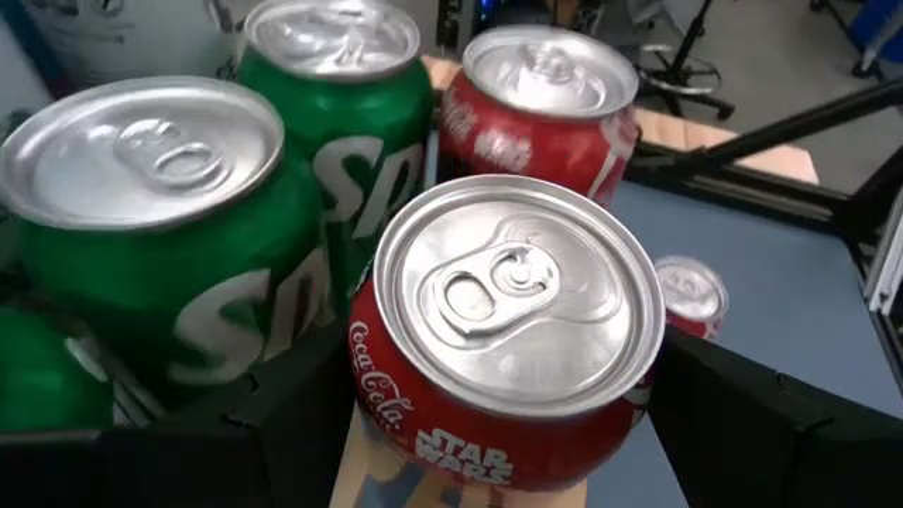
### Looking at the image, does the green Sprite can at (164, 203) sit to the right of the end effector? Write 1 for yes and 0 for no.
0

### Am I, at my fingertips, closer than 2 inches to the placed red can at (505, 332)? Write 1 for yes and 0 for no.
1

